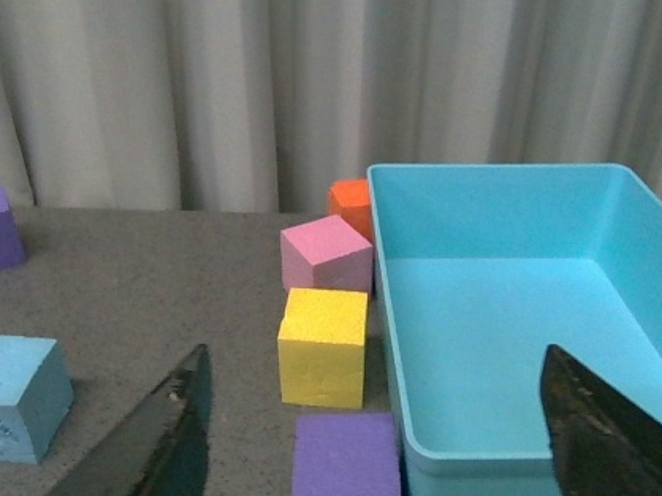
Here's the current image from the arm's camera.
Say whether the marked blue block located at 0,406 is left of the gripper. Write 1 for yes and 0 for no.
1

Robot, how far are your fingertips from the yellow cube located at 320,339? Give it in centimeters. Digits only.
33.6

How far ahead, along the approach direction, is the marked blue block located at 0,406 from the gripper fingers? Give it in centimeters. Digits only.
20.4

In the direction the fingers point, how far is the purple cube located at 346,480 ahead of the jaws? Give it in centimeters. Digits only.
14.8

